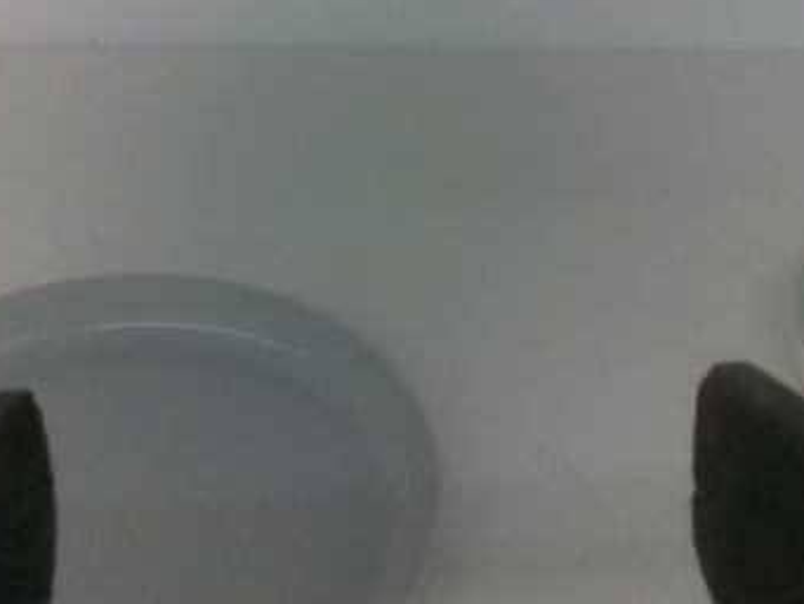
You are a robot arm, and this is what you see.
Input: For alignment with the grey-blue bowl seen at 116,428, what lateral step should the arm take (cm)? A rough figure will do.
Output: About 8 centimeters left, I think.
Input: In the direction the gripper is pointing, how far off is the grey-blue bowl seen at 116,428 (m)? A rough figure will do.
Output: 0.19 meters.
